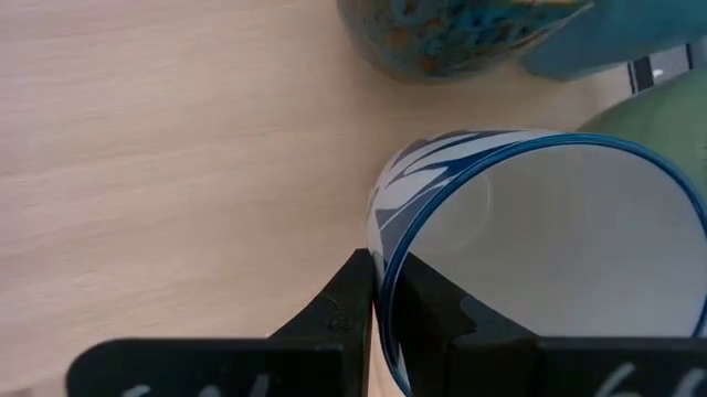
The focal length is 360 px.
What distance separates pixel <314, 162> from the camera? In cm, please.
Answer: Approximately 19.8 cm.
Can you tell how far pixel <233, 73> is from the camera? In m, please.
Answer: Estimated at 0.193 m.
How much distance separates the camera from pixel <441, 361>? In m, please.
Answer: 0.065 m, roughly.
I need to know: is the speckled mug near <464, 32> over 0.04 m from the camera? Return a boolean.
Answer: True
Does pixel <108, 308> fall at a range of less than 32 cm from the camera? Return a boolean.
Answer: True
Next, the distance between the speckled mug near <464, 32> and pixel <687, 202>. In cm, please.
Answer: Somewhere around 7.4 cm.
